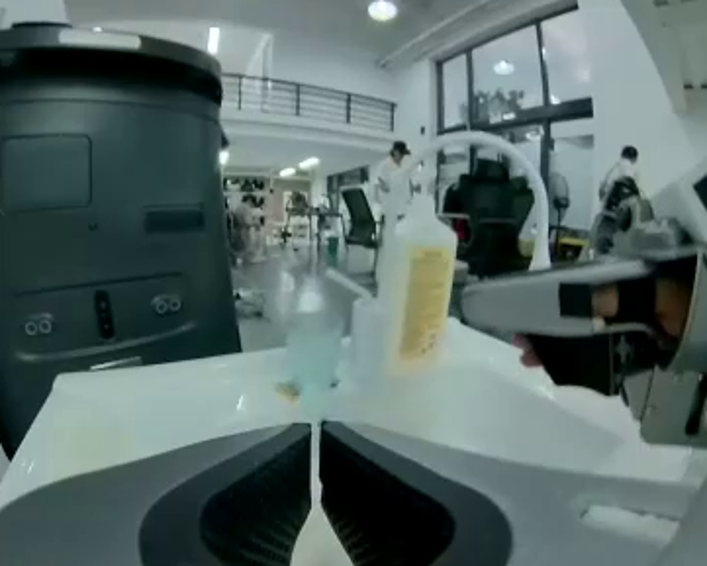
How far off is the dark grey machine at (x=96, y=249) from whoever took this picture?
~38.1 centimetres
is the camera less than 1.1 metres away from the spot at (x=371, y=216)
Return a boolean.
False
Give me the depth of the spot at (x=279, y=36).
~434.5 centimetres
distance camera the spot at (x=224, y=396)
~34.6 centimetres
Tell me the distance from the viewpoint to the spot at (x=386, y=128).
~596.0 centimetres
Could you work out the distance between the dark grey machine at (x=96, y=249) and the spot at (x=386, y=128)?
~658.9 centimetres
